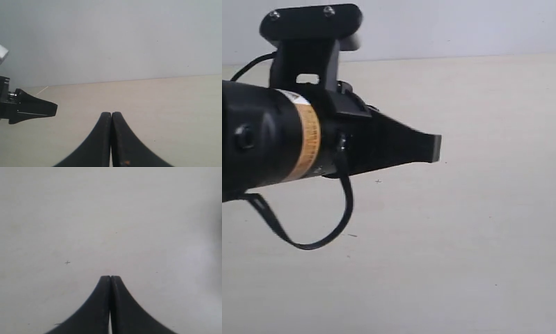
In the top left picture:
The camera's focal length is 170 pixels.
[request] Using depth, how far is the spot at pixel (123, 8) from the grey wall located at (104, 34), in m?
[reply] 0.137
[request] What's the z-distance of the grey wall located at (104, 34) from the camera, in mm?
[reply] 745
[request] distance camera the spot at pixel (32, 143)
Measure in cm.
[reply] 59.7
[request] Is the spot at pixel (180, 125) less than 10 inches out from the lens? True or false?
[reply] false
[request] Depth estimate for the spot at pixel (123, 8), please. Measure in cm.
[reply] 66.0
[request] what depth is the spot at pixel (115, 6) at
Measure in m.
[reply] 0.668
